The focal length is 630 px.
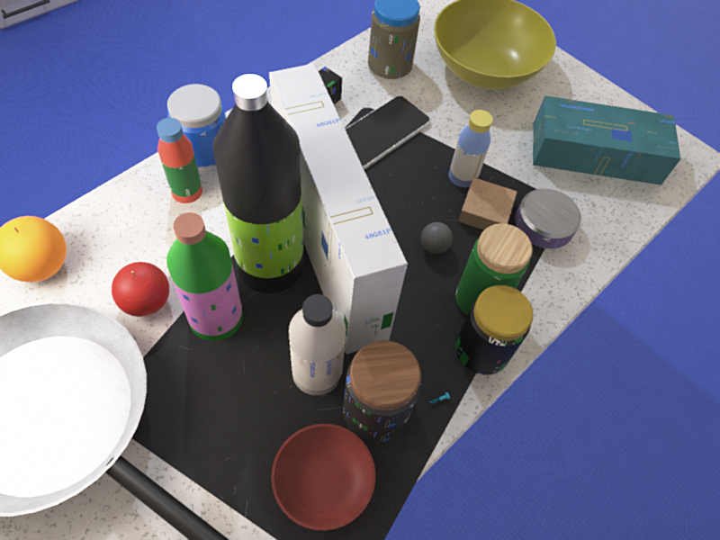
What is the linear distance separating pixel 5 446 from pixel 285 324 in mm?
337

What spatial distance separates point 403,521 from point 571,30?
5.644ft

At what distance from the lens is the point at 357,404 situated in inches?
25.16

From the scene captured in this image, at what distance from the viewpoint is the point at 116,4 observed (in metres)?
2.086

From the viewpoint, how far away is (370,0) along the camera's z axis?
2179mm

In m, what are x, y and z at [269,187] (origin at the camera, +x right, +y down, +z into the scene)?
(-0.091, -0.083, 0.631)

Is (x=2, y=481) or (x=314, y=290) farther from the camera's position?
(x=314, y=290)

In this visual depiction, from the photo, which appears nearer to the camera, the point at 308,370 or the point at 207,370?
the point at 308,370

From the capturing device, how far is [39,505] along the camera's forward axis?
63.2 cm

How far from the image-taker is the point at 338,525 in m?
0.651

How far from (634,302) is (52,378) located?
4.539 ft

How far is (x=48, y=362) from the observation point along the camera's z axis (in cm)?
74.4

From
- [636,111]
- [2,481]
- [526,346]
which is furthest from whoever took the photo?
[636,111]

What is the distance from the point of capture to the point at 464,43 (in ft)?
3.527

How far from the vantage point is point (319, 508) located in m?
0.678

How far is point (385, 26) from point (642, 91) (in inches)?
55.22

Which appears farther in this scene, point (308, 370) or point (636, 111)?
point (636, 111)

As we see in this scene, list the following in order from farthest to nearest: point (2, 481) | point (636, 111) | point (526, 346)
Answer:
point (636, 111) → point (526, 346) → point (2, 481)

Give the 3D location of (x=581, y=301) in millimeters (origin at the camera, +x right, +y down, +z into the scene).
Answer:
(296, 41, 838)

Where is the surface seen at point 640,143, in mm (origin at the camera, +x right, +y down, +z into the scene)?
(406, -183, 909)

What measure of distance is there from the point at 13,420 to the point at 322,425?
0.347 m

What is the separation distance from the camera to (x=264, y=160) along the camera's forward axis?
1.993ft

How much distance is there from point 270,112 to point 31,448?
45.3 centimetres
